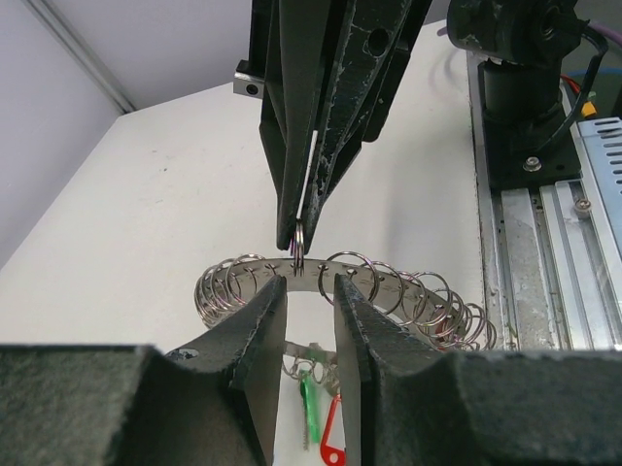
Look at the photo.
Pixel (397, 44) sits 16 centimetres from the camera.
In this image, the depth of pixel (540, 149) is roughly 33 centimetres.
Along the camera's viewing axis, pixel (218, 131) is 60 centimetres out.
